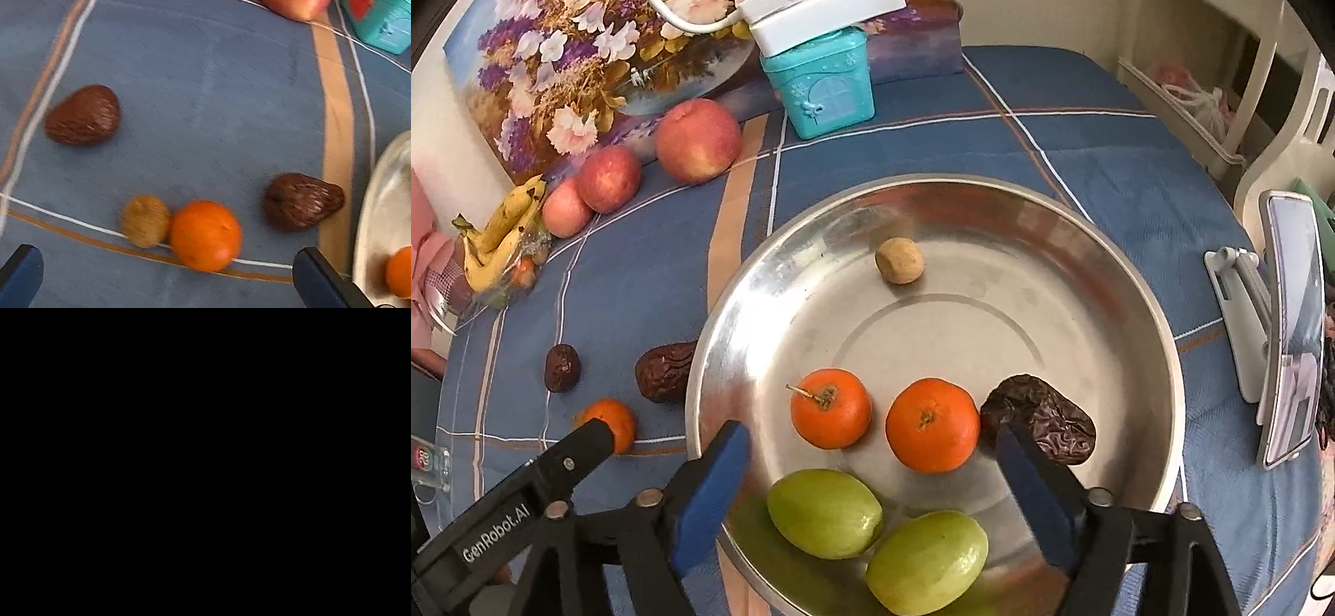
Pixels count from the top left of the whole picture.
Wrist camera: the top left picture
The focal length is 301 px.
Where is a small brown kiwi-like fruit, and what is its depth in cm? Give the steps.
Position in the image: (145, 220)
Edges: (137, 246), (151, 196)
Size in pixels = sqrt((151 - 137)**2 + (246 - 196)**2) = 52 px
Physical size ~ 2.6 cm
Distance = focal length * physical size / size in pixels = 301 * 2.6 / 52 = 15.1 cm
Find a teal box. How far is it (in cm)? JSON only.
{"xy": [388, 10], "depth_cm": 20.1}
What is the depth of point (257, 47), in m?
0.21
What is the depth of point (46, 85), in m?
0.19
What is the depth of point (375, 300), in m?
0.15
